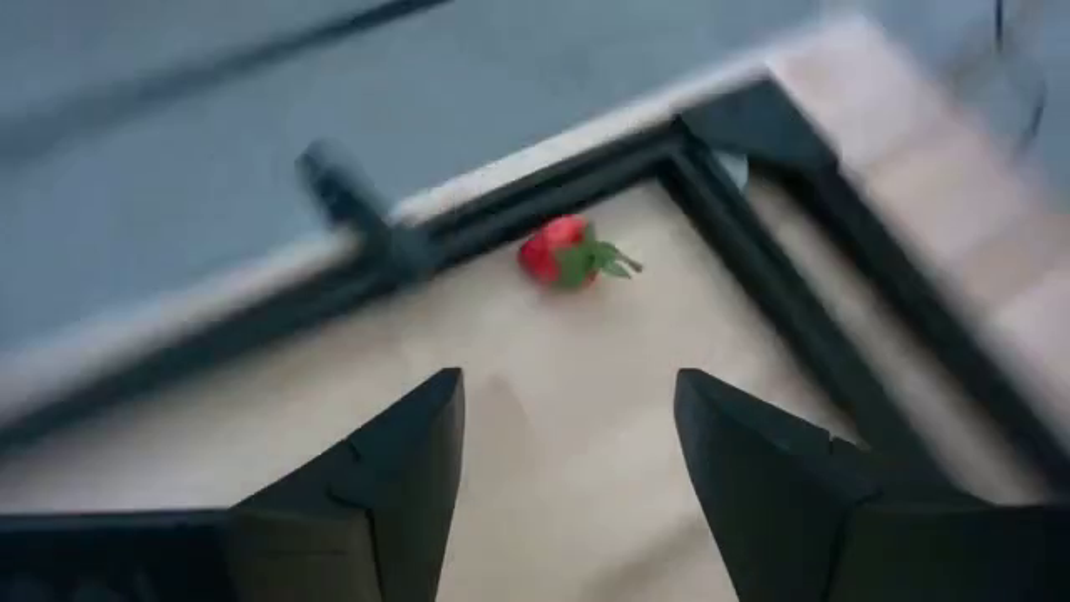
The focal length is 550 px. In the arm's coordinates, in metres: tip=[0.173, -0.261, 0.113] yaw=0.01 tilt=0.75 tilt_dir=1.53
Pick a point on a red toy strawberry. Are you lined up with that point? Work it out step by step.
Red toy strawberry: pixel (565, 256)
Where the gripper would land if lowered straight down: (544, 459)
Error right in the image ≈ 0.007 m
Error up in the image ≈ 0.077 m
Image right, in the arm's axes = (cos(yaw), sin(yaw)) = (cos(0.01), sin(0.01)) = (1.000, 0.010)
Image up, in the arm's axes = (-sin(yaw), cos(yaw)) = (-0.010, 1.000)
Move = error right × image right + error up × image up = 0.007 × (1.000, 0.010) + 0.077 × (-0.010, 1.000) = (0.006, 0.077) m
Goal = tip + move = (0.173, -0.261) + (0.006, 0.077) = (0.179, -0.184) m
Length of the move = √(0.006² + 0.077²) = 0.077 m
Lined up (within 0.02 m)? 0.077 ≥ 0.02, so no
